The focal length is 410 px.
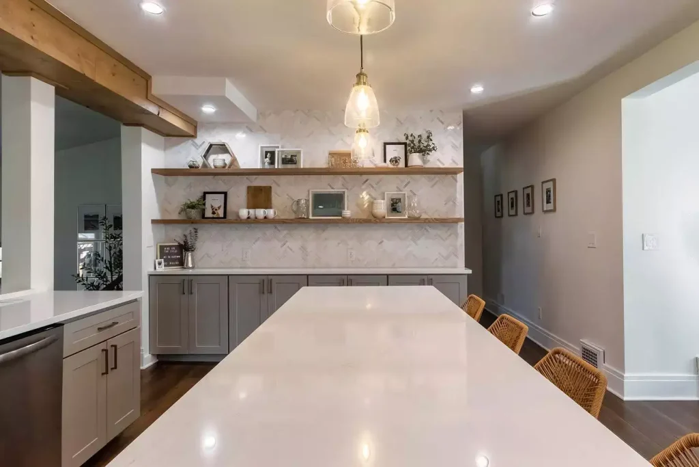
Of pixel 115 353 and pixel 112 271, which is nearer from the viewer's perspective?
pixel 115 353

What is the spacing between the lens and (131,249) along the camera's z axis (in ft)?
12.8

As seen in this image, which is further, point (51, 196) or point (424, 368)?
point (51, 196)

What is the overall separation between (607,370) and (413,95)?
2.84 meters

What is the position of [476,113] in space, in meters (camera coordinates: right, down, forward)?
(1.34, -1.27, 4.29)

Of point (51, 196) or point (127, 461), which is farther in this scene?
point (51, 196)

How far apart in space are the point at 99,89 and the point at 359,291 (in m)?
2.26

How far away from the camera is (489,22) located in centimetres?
241

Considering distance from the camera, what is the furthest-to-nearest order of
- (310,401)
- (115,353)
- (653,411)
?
(653,411), (115,353), (310,401)

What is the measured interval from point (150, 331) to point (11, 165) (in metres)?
2.02

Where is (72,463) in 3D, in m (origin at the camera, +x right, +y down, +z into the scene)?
(-1.35, 1.12, 1.98)

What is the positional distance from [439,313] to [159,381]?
2817 millimetres

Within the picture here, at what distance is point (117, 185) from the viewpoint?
230 inches

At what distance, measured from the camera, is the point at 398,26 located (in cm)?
245

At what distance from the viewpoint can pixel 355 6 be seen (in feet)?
5.00

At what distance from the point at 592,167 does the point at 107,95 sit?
3.87 metres

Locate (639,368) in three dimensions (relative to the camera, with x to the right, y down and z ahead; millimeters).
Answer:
(2171, 1005, 3031)

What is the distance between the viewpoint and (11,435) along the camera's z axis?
1.64m

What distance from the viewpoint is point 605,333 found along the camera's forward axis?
3.28m

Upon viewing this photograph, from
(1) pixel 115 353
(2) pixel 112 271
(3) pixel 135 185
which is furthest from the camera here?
(2) pixel 112 271

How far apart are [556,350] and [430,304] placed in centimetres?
80

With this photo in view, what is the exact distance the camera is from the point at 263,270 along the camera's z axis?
4.00 m

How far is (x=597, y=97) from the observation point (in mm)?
3377
